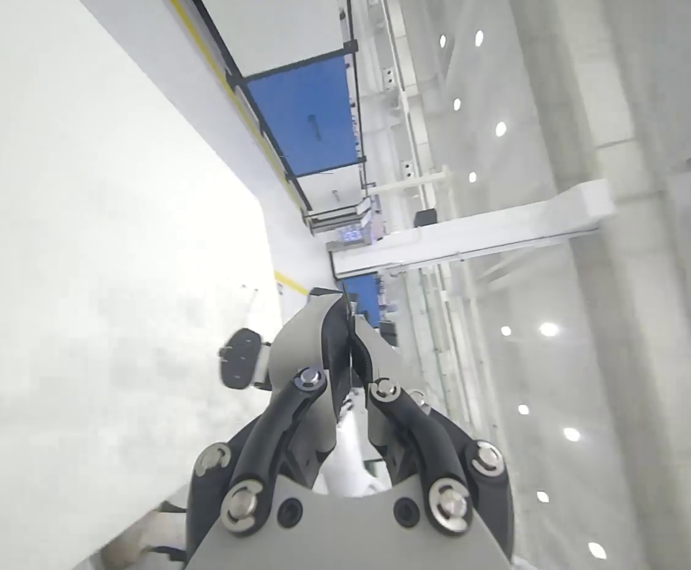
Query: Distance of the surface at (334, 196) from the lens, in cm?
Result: 304.8cm
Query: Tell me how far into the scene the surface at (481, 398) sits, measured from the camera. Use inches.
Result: 187.2in
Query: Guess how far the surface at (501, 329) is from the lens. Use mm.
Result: 4604mm
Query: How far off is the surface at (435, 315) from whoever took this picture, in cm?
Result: 486.9cm
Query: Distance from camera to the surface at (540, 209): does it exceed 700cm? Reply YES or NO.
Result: NO
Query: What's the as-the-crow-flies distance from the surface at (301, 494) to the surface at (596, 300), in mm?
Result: 4858mm
